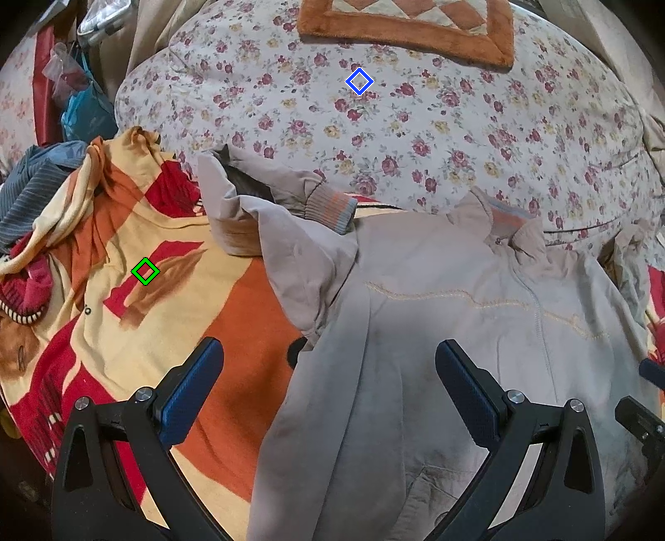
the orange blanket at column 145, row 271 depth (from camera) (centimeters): 27.5
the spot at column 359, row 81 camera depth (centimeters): 33.4
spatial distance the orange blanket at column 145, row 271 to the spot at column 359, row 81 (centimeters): 43.0
